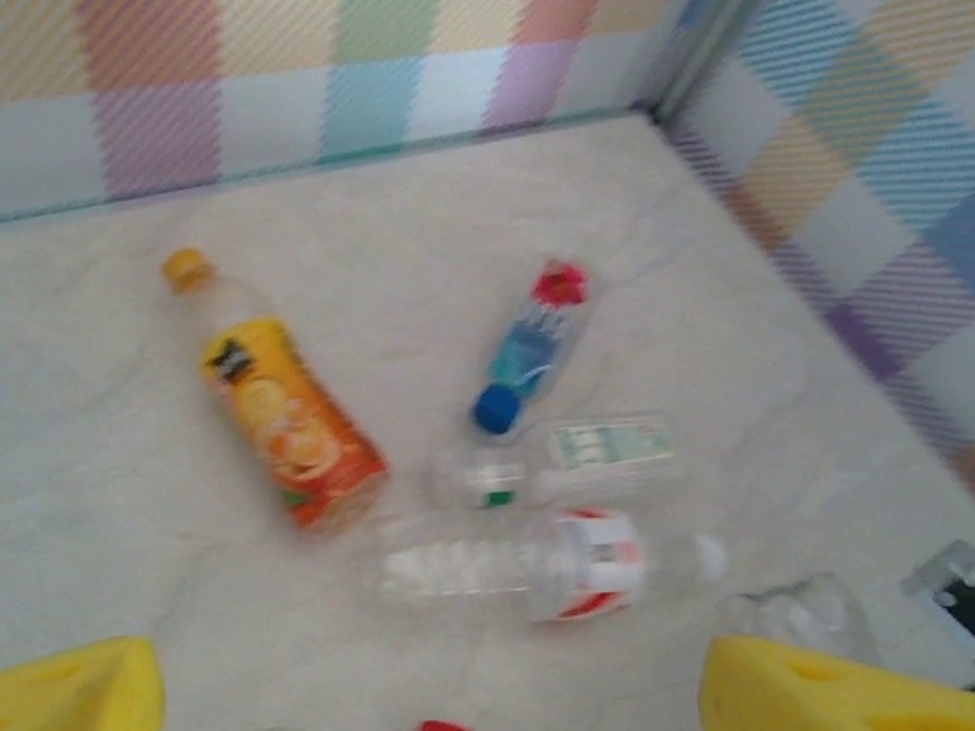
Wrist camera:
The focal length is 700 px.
Is the orange-capped bottle broader than 3cm?
(A) No
(B) Yes
(B)
which way must the orange-capped bottle travel sideways to end up centred in the photo?
(A) right
(B) left
(A)
